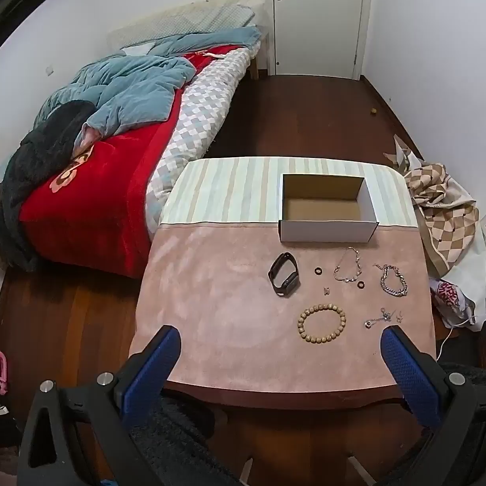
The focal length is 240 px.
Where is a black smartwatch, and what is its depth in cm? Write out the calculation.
Location: (292, 283)
Endpoints: (277, 257), (291, 292)
Size in the image = sqrt((291 - 277)**2 + (292 - 257)**2) = 38 px
True size ~ 6.8 cm
Depth = focal length * true size / size in the image = 240 * 6.8 / 38 = 42.9 cm
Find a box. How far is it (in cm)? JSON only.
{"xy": [322, 208], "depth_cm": 51.2}
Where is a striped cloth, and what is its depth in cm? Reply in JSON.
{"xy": [230, 190], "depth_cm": 54.1}
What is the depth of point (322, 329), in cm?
39.0
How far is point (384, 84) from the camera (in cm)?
147.4
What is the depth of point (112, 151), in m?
0.567
